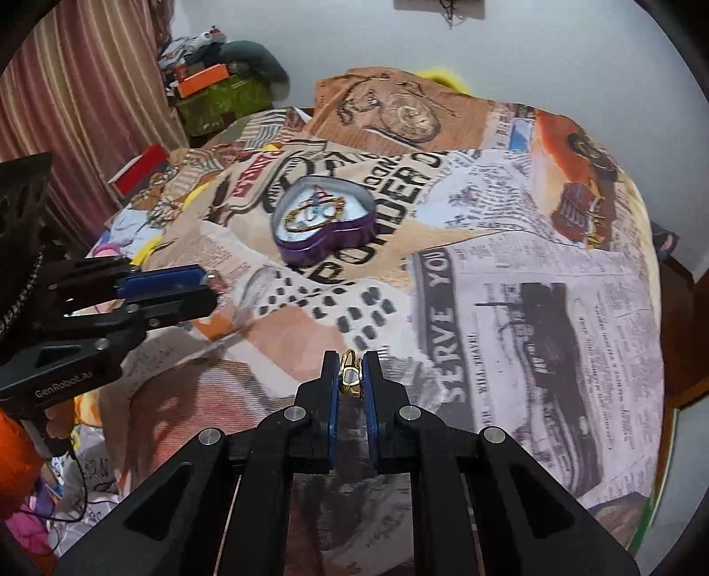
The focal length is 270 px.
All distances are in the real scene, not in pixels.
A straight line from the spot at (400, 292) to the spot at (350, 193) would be 0.132 meters long.
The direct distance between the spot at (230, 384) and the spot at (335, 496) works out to 0.088 meters.
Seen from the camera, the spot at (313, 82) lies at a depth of 1.237 meters.
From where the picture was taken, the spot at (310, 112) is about 0.825 meters away.
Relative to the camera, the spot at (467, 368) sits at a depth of 0.146 meters.
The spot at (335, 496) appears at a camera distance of 0.102 meters.
